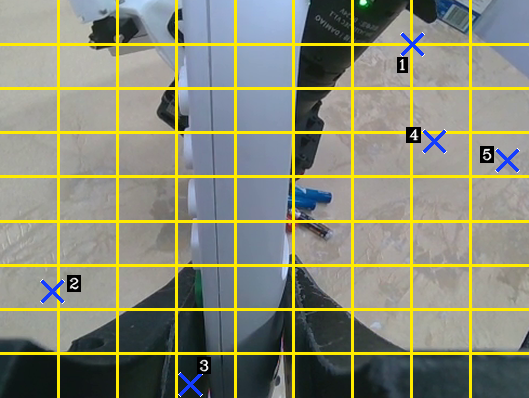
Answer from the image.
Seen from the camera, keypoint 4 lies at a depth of 48.9 centimeters.
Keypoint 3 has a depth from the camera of 9.0 centimeters.
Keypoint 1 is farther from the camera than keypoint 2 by 30.3 centimeters.
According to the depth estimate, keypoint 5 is 51.3 centimeters from the camera.
